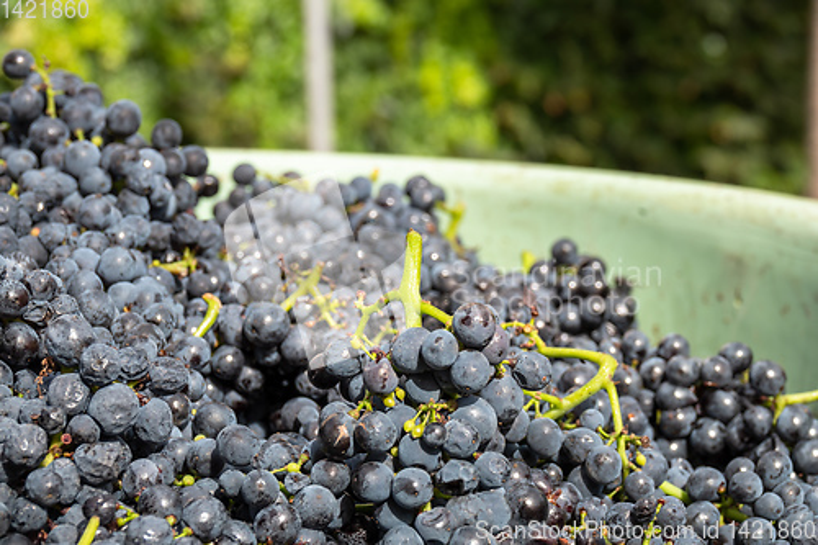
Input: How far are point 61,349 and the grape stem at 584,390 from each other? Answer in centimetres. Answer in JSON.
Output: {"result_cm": 15}
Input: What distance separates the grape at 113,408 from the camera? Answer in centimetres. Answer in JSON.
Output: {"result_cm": 32}
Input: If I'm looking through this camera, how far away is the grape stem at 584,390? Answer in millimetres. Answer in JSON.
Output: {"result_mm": 361}
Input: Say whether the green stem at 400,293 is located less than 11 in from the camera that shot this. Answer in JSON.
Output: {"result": false}
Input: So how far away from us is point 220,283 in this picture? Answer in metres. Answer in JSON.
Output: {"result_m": 0.40}
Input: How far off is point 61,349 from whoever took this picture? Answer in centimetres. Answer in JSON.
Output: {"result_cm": 33}
